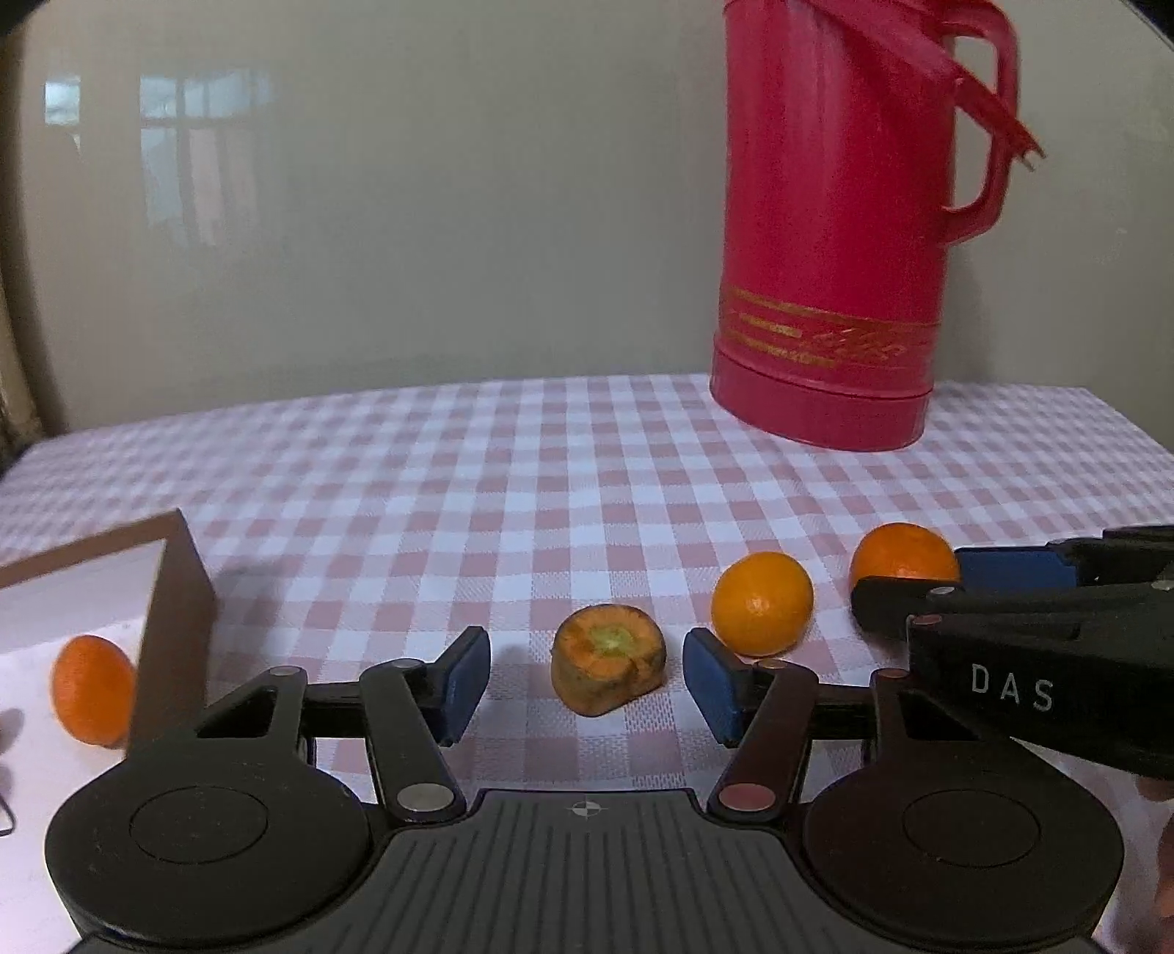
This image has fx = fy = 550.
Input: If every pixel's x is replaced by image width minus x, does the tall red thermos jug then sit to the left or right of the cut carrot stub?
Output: left
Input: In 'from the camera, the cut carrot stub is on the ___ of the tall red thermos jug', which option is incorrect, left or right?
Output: right
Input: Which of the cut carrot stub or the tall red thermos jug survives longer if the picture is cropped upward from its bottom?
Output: the tall red thermos jug
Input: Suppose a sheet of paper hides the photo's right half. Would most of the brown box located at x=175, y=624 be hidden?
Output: no
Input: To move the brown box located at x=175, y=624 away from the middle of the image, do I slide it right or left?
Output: left
